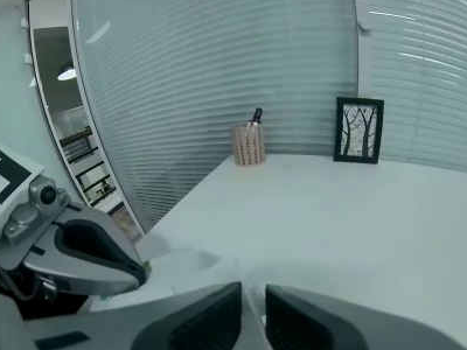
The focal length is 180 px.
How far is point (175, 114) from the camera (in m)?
0.507
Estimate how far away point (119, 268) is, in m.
0.119
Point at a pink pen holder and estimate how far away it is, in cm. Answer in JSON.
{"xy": [248, 145], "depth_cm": 40.4}
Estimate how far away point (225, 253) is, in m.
0.212
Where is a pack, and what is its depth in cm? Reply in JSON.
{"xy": [178, 258], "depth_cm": 15.4}
